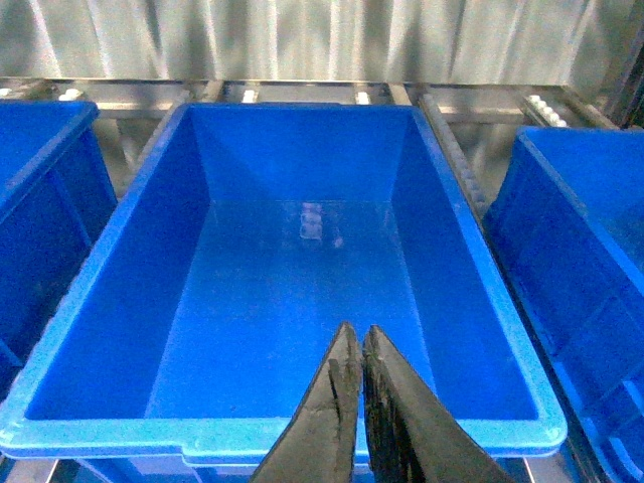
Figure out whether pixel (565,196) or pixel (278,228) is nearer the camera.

pixel (565,196)

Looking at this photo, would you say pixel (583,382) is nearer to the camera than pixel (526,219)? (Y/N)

Y

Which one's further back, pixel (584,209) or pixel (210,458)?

pixel (584,209)

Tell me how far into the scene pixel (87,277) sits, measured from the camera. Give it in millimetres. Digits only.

329

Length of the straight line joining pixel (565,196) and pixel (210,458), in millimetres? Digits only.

425

